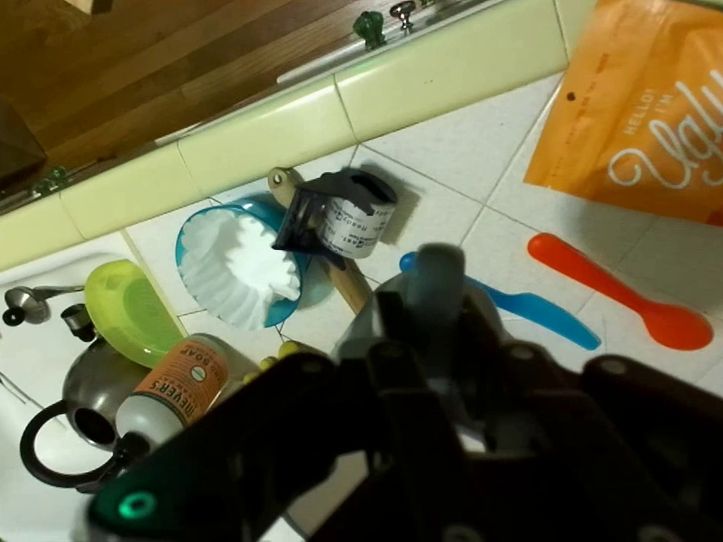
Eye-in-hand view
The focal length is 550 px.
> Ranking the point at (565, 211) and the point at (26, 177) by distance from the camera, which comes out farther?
the point at (26, 177)
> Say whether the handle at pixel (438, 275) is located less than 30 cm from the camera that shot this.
yes
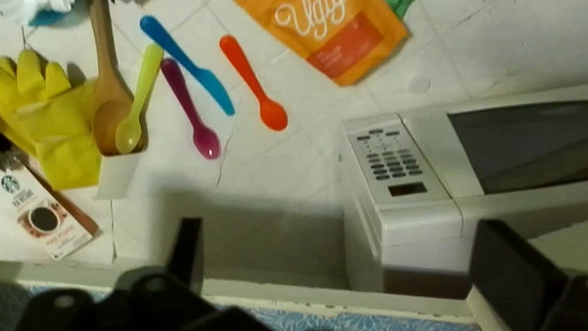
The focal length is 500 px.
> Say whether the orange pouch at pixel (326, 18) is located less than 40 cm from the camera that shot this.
no
